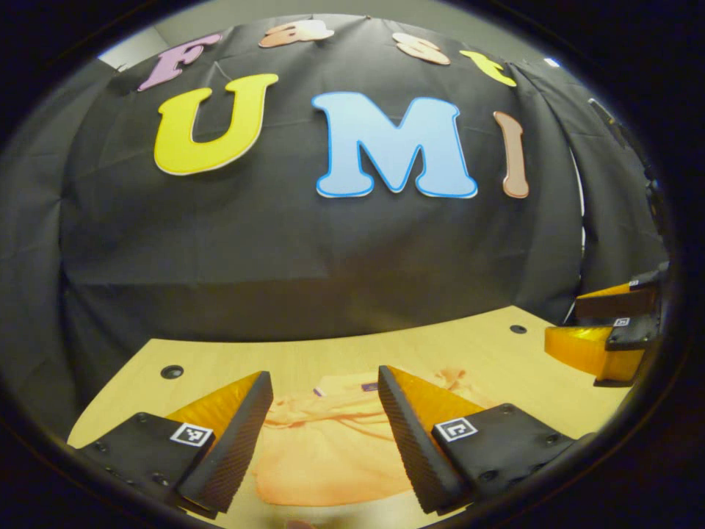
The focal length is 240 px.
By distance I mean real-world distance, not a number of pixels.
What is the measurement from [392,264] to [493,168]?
45.2cm

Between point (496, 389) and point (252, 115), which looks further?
point (252, 115)

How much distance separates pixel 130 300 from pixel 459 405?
0.730 metres

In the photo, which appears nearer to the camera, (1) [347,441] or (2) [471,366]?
(1) [347,441]

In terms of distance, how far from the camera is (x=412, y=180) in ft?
1.649

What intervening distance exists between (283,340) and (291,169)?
1.489 ft

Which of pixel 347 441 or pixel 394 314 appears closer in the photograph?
pixel 347 441

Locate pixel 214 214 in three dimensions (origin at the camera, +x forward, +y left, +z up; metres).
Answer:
(0.442, 0.301, 0.128)

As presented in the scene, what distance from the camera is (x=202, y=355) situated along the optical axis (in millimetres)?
406

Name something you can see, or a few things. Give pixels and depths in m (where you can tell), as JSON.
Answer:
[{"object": "orange shirt", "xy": [330, 455]}, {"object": "worktop", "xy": [205, 360], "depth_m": 0.393}]

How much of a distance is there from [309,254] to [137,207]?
0.480m

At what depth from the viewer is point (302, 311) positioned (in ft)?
1.686

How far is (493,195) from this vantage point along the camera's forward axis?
0.557 meters

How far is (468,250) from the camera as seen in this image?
57.3cm

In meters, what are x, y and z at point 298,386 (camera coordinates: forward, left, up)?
(0.356, 0.090, -0.246)

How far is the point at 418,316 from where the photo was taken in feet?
1.912

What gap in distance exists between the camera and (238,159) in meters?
0.436

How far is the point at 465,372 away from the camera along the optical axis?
0.382 metres
